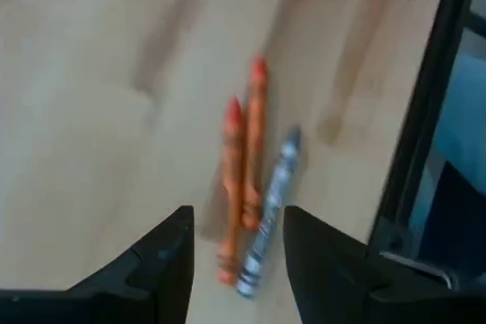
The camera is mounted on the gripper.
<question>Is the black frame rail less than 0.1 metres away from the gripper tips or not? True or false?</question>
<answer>false</answer>
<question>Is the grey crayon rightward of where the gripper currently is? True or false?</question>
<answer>true</answer>
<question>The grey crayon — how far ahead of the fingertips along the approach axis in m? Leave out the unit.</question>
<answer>0.06</answer>
